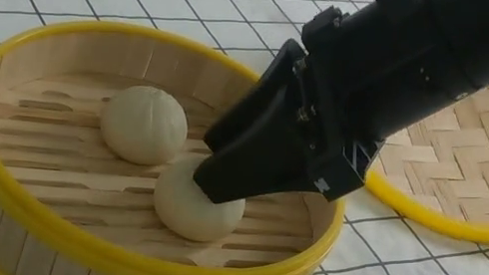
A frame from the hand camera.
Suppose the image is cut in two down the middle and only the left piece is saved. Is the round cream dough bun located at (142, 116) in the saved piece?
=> Yes.
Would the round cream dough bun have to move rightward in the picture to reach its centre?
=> Yes.
